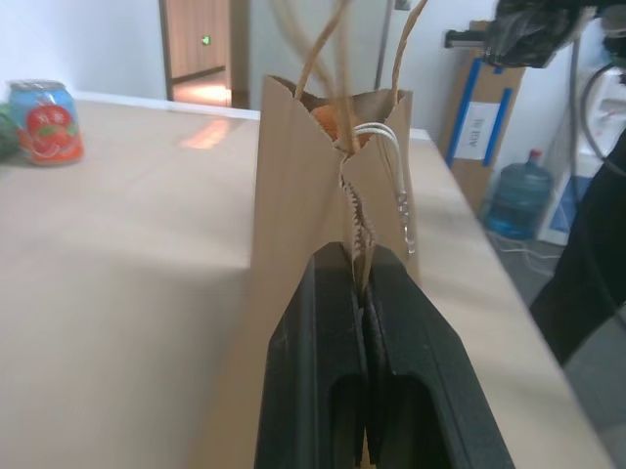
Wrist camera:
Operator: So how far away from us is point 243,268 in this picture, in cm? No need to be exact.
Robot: Around 30 cm.
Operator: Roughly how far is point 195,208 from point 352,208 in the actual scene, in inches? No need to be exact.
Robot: Around 13 in.
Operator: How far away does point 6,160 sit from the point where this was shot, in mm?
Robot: Around 447 mm.
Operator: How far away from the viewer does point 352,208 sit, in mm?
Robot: Around 85 mm.
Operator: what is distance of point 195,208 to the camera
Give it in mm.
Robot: Around 386 mm.
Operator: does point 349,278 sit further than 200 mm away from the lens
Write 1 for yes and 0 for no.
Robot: 0
